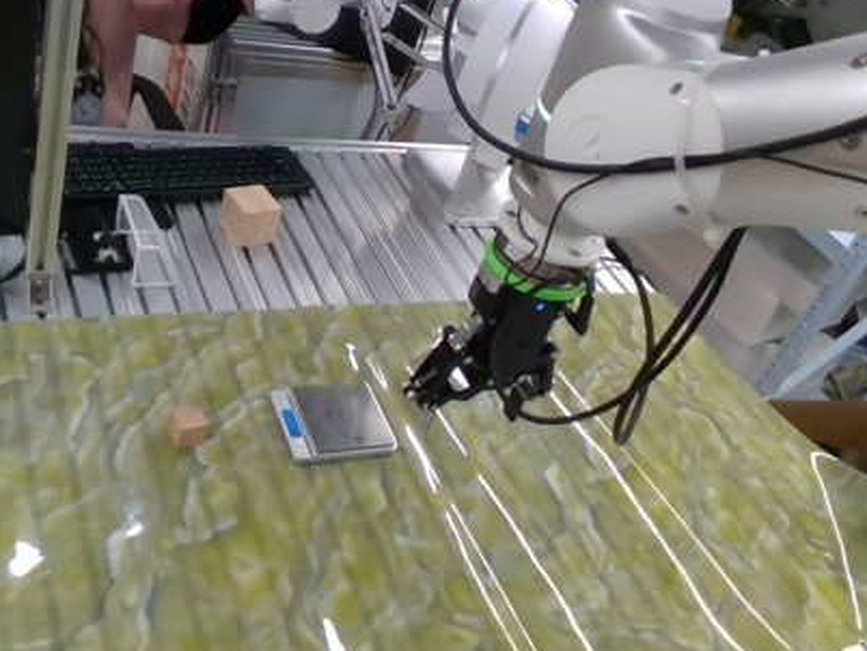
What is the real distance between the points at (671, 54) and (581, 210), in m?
0.121
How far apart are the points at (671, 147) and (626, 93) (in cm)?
4.2
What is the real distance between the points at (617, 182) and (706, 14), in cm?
15.8
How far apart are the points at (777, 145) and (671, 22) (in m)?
0.175
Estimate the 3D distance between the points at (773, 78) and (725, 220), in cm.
8.2
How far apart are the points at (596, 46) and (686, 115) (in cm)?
18.0
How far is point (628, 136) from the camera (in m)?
0.532
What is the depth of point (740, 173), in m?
0.489
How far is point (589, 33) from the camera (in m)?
0.675
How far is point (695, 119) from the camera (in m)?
0.503
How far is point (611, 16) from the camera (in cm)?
65.6
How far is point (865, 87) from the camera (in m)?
0.438
